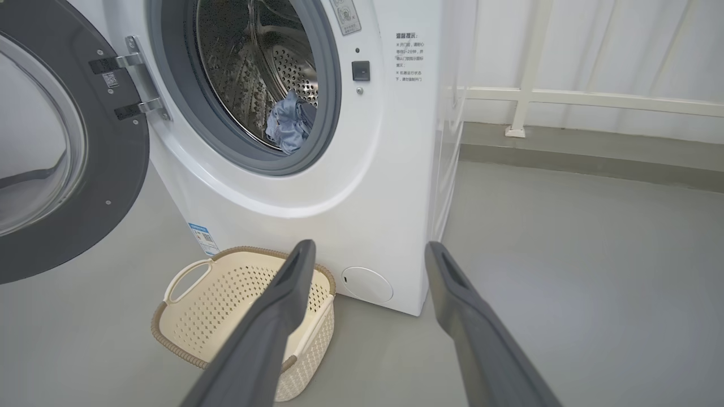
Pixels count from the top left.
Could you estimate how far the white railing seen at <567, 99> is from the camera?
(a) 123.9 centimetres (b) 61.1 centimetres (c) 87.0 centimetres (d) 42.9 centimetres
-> (c)
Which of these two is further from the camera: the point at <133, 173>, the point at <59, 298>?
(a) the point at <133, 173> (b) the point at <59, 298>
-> (b)
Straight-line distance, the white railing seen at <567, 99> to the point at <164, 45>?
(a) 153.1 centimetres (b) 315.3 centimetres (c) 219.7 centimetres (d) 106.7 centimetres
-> (d)
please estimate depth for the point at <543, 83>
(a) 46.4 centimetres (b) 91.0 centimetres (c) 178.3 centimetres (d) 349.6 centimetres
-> (b)
